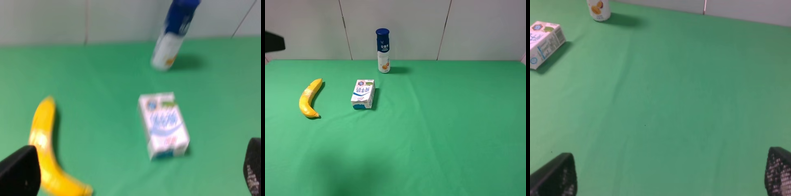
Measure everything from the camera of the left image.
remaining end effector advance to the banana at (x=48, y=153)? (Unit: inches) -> The banana at (x=48, y=153): 7.5 in.
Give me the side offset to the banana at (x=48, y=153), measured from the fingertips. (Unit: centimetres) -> From here, 12.0 cm left.
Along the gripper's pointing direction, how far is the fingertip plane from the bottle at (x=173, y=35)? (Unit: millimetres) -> Approximately 353 mm.
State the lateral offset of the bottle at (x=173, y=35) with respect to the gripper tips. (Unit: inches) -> 2.8 in right.
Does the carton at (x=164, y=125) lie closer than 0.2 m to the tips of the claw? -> no
